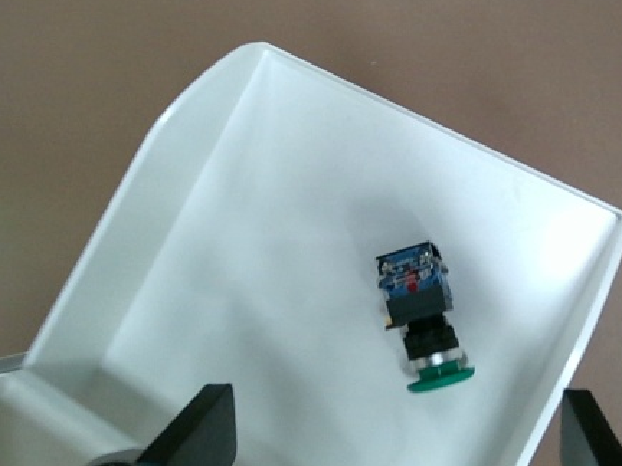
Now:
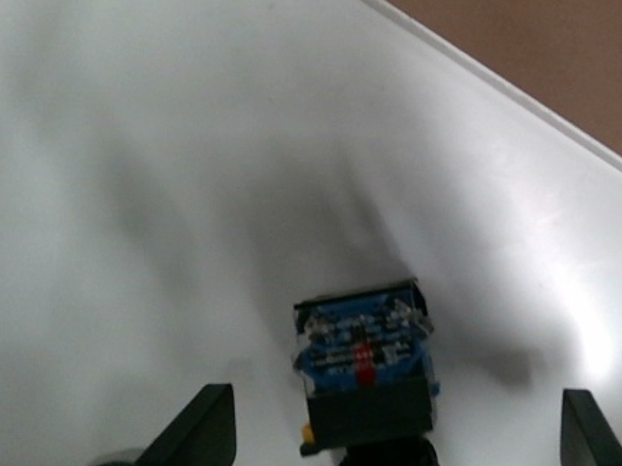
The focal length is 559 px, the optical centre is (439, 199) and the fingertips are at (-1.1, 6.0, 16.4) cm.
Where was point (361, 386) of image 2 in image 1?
[410, 292]
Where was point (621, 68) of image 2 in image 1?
[557, 119]
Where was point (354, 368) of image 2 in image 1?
[406, 284]
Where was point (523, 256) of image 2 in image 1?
[490, 228]
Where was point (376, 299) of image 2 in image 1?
[413, 250]
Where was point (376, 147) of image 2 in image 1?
[407, 182]
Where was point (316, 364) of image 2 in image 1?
[388, 284]
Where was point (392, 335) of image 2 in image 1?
[422, 266]
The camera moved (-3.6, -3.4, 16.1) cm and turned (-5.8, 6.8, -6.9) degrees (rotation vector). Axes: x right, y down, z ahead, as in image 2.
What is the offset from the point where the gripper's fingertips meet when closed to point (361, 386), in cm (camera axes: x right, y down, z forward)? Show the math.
In image 1: (410, 292)
Lens distortion: small
With the camera's turn undone = (410, 292) rotated by (5.8, -6.8, 6.9) degrees = (336, 227)
Disparity in y = 227 − 386 = -159 px
Pixels from centre = 227 − 199 = 28 px
Depth = (focal length × move down − pixels from centre × move ahead) ÷ disparity = (559 × (-3.4) − 28 × 16.1) ÷ (-159) = (-1900.6 − 450.8) ÷ (-159) = -2351.4 ÷ (-159) = 14.8 cm
Right of the camera = (x − centre x) × depth ÷ focal length = (361 − 439) × 14.8 ÷ 559 = -2.1 cm
Down from the camera = (y − centre y) × depth ÷ focal length = (386 − 199) × 14.8 ÷ 559 = 5.0 cm
Offset = (right, down, depth) − fingertips = (-2.1, 5.0, 14.8) − (-1.1, 6.0, 16.4) = (-1.0, -1.0, -1.6) cm
Between the fingers? maybe
